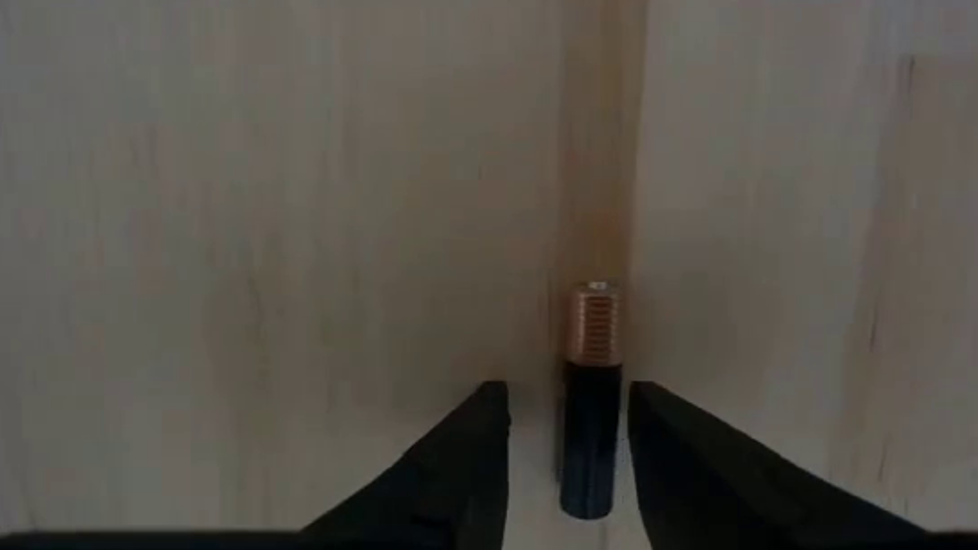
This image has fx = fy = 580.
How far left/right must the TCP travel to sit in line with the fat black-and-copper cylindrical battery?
right by 0.4 cm
